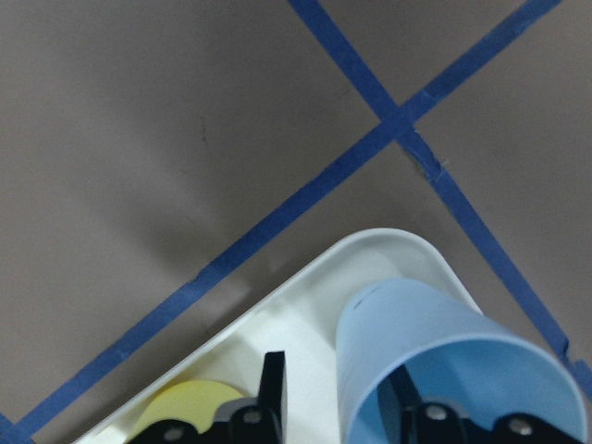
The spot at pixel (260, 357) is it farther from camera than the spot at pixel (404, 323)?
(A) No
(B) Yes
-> (B) Yes
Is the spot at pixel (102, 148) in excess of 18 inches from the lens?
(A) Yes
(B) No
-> (B) No
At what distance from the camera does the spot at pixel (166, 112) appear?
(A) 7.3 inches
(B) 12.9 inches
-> (A) 7.3 inches
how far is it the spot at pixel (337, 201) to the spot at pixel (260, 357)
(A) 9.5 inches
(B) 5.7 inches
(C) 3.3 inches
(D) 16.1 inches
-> (C) 3.3 inches
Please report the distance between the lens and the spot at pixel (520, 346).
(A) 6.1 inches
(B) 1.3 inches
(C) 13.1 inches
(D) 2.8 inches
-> (A) 6.1 inches
